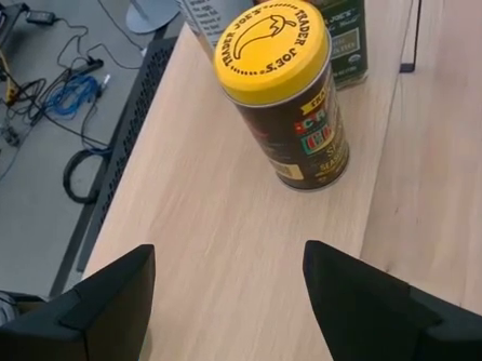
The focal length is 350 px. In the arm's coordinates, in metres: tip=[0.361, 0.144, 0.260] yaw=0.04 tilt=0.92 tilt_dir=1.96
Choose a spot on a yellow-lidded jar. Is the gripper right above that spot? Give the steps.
Yellow-lidded jar: pixel (284, 92)
Going straight down, the gripper lands at: (303, 316)
Gap right in the image: about 0.022 m (measured in the arm's xy plane; from this camera angle, the point appears left of the landing spot)
Gap up in the image: about 0.069 m
Image right, in the arm's axes = (cos(yaw), sin(yaw)) = (cos(0.04), sin(0.04)) = (0.999, 0.040)
Image up, in the arm's axes = (-sin(yaw), cos(yaw)) = (-0.040, 0.999)
Move = gap right * image right + gap up * image up = 0.022 * (0.999, 0.040) + 0.069 * (-0.040, 0.999) = (0.019, 0.070) m
Target = tip + move = (0.361, 0.144) + (0.019, 0.070) = (0.380, 0.214) m
Distance to move = sqrt(0.019^2 + 0.070^2) = 0.073 m
Lined up (within 0.02 m)? 0.073 >= 0.02, so no
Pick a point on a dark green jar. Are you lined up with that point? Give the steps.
Dark green jar: pixel (346, 38)
Going straight down, the gripper lands at: (303, 316)
Gap right in the image: about 0.055 m
Gap up in the image: about 0.140 m
Image right, in the arm's axes = (cos(yaw), sin(yaw)) = (cos(0.04), sin(0.04)) = (0.999, 0.040)
Image up, in the arm's axes = (-sin(yaw), cos(yaw)) = (-0.040, 0.999)
Move = gap right * image right + gap up * image up = 0.055 * (0.999, 0.040) + 0.140 * (-0.040, 0.999) = (0.049, 0.142) m
Target = tip + move = (0.361, 0.144) + (0.049, 0.142) = (0.410, 0.286) m
Distance to move = sqrt(0.049^2 + 0.142^2) = 0.150 m
Lined up (within 0.02 m)? 0.150 >= 0.02, so no
